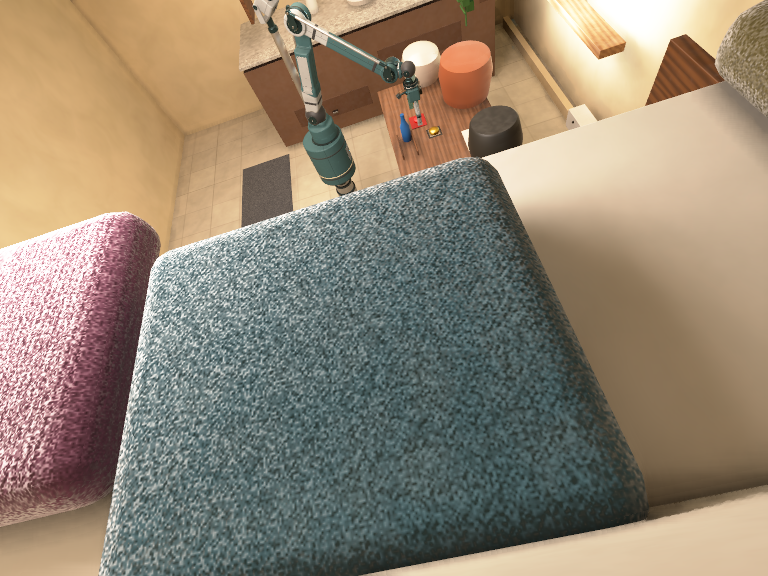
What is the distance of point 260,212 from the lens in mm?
3808

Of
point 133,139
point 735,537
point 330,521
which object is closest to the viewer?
point 735,537

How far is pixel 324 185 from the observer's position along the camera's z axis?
378.9 centimetres

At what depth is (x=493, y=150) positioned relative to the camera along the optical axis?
206.3cm

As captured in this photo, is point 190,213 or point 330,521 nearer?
point 330,521

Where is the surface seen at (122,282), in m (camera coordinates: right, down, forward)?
(-0.431, -0.009, 0.634)

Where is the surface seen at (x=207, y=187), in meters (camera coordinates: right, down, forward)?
(-1.942, -1.106, 4.228)

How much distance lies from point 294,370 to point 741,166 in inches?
27.24

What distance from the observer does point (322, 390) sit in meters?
0.406

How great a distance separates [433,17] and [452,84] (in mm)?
1326

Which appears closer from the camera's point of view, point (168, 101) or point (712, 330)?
point (712, 330)

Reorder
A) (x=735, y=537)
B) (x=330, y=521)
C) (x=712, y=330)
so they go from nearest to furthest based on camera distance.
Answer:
(x=735, y=537) < (x=330, y=521) < (x=712, y=330)

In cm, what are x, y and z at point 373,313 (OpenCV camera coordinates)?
(-1.2, 2.9, 43.5)

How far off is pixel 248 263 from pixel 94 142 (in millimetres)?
3856

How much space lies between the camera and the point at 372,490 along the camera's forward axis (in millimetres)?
349

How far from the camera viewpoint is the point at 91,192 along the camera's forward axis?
10.343 feet

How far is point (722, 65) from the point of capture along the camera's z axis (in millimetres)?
606

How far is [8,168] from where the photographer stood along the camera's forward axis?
2537 millimetres

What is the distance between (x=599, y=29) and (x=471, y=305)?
3.033 meters

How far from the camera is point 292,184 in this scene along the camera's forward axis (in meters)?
3.911

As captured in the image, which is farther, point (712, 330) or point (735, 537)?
point (712, 330)

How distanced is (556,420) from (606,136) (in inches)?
20.97

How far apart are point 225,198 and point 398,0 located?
247.8 cm
